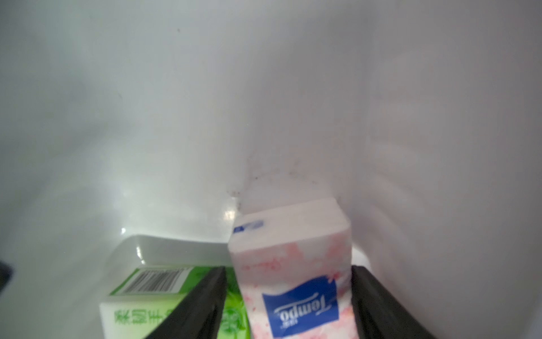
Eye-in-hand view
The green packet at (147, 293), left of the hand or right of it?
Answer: left
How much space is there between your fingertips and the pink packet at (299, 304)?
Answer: 1.2cm
